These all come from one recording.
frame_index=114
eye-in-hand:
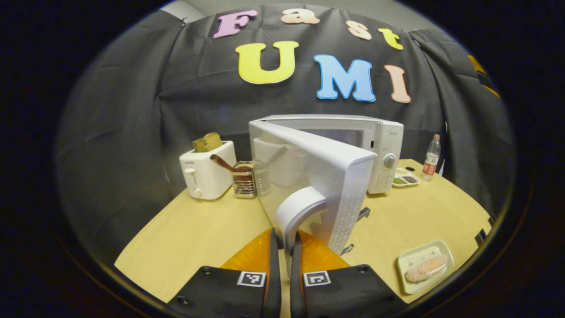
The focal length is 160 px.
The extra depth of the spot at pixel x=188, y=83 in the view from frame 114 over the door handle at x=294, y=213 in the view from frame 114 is 54.2 cm.
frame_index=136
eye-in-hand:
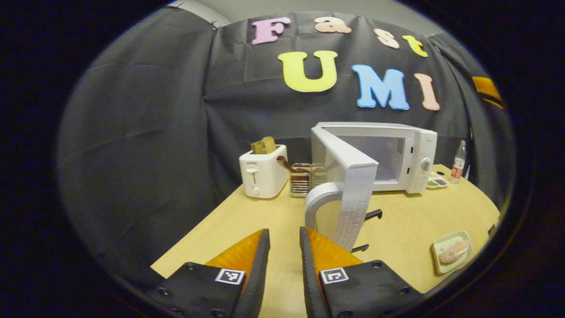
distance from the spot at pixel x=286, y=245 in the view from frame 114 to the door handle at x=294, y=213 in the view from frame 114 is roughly 3.6 cm
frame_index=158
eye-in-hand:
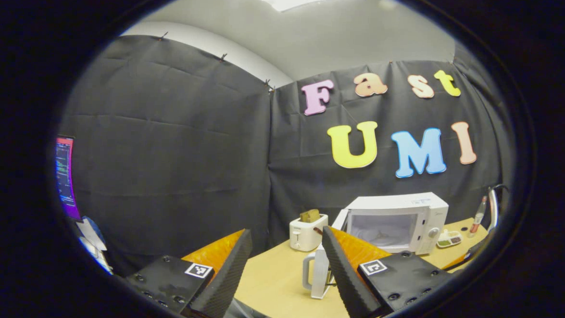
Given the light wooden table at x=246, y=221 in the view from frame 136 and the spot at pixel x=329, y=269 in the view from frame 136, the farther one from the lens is the light wooden table at x=246, y=221 in the view from frame 136.
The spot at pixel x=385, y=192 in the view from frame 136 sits 48.4 cm from the camera.
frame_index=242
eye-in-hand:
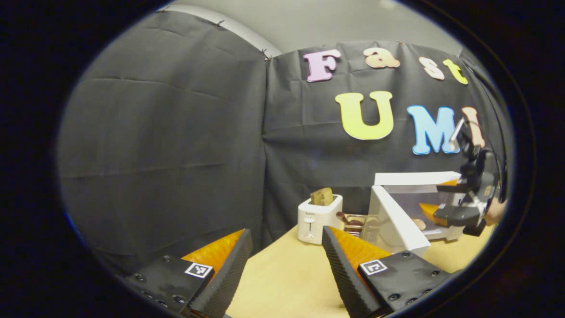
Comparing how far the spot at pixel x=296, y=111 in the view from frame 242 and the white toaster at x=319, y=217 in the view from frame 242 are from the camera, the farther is the spot at pixel x=296, y=111 in the view from frame 242.
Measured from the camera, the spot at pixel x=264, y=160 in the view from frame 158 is 121.7 cm away.
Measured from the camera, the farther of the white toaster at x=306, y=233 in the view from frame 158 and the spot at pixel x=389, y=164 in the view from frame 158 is the spot at pixel x=389, y=164 in the view from frame 158.
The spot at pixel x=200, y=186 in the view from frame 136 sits 80.4 cm from the camera.
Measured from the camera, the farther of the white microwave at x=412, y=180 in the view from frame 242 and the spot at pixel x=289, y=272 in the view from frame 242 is the white microwave at x=412, y=180 in the view from frame 242.
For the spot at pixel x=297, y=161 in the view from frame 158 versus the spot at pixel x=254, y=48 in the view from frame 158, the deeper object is the spot at pixel x=254, y=48 in the view from frame 158.
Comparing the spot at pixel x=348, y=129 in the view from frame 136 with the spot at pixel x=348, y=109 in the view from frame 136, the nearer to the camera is the spot at pixel x=348, y=129 in the view from frame 136.
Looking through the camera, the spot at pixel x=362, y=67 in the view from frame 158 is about 96.4 cm away.
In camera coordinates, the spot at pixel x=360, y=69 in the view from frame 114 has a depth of 67.5 cm.
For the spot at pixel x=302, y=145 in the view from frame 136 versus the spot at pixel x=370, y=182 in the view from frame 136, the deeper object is the spot at pixel x=302, y=145 in the view from frame 136.
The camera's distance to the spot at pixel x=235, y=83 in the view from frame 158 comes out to 107.6 cm.
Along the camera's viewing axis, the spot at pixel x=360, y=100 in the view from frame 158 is 95.3 cm out.
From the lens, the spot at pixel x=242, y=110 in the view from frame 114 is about 74.6 cm away.
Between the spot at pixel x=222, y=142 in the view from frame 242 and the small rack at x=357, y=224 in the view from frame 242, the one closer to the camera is the small rack at x=357, y=224 in the view from frame 242.
